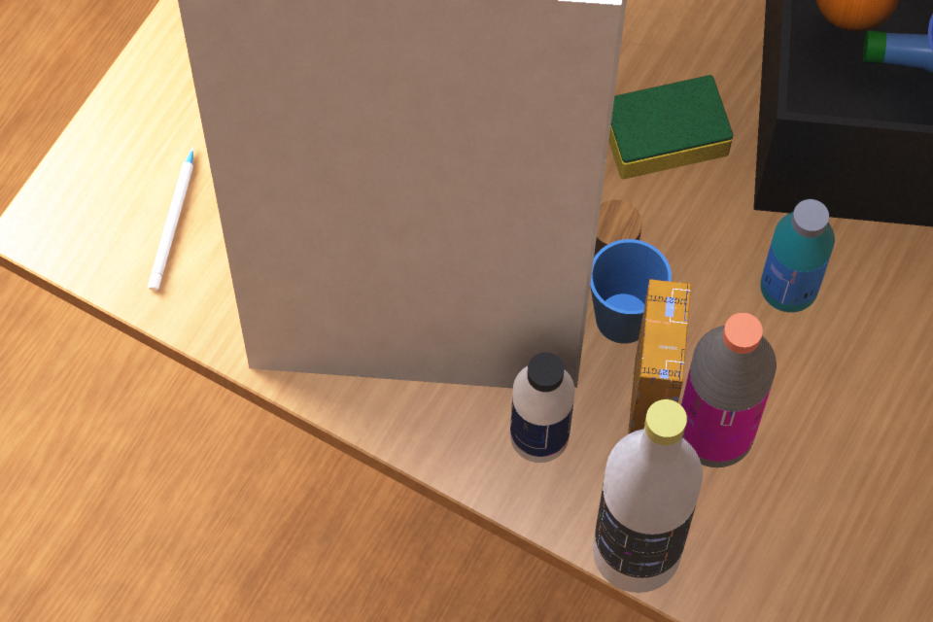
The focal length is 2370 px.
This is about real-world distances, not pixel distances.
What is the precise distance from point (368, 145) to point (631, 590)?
1.685ft

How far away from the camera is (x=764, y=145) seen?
2.110 metres

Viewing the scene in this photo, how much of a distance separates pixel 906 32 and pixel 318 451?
860 millimetres

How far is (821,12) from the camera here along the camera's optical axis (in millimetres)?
2186

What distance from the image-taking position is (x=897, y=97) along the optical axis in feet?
7.242

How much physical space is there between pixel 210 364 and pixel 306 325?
0.138 m

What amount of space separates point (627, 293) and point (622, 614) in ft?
2.023

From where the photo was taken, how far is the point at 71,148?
2182mm

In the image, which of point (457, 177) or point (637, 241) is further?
point (637, 241)

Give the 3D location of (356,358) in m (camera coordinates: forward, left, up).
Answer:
(2.052, 0.096, -0.041)

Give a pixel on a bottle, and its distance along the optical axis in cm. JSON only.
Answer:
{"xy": [728, 391], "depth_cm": 191.3}

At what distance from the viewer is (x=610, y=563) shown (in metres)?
1.969

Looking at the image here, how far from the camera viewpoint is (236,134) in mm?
1699

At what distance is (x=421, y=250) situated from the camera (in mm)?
1848

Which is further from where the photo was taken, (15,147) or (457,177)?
(15,147)

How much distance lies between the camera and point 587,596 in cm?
263.4

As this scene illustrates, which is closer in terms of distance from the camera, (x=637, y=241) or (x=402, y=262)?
(x=402, y=262)

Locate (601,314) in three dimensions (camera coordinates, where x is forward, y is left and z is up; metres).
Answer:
(2.057, -0.117, -0.003)
